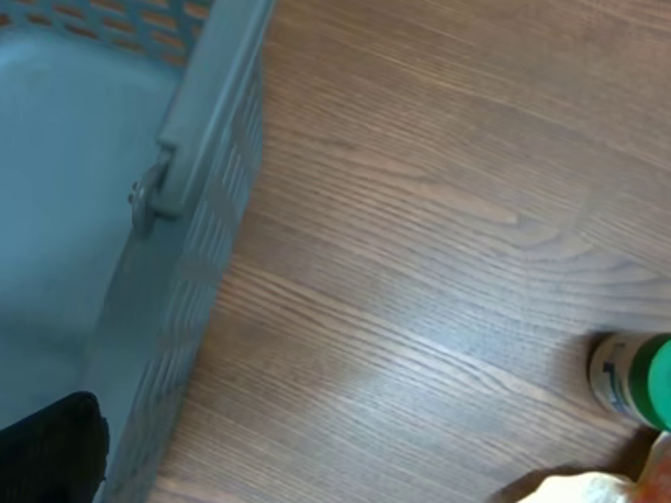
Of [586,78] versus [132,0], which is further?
[586,78]

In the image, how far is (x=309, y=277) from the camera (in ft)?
1.400

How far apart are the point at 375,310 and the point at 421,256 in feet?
0.188

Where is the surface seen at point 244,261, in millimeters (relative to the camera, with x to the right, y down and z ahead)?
(-70, 7, 428)

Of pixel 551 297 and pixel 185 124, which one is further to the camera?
pixel 551 297

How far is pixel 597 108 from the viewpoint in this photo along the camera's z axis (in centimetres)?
44.8

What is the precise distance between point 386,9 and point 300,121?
12.8 centimetres

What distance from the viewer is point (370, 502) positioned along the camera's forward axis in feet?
1.326

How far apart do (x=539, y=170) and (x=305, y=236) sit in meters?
0.204

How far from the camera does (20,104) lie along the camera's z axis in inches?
16.22

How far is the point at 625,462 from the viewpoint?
0.407 meters

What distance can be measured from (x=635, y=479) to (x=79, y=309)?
43.8 centimetres

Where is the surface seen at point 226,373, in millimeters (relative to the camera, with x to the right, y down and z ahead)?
(-82, 93, 417)

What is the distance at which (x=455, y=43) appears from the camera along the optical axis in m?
0.456

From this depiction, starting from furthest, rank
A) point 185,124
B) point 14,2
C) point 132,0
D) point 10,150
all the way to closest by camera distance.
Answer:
point 10,150, point 14,2, point 132,0, point 185,124

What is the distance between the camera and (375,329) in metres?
0.421

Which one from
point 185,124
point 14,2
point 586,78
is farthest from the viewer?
point 586,78

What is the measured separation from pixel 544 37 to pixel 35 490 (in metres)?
0.496

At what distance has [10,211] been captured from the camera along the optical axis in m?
0.402

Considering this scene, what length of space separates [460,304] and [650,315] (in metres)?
0.158

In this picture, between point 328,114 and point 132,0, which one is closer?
point 132,0

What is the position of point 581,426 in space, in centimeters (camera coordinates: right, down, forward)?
(19.3, 13.7, 41.1)

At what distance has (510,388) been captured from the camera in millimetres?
415
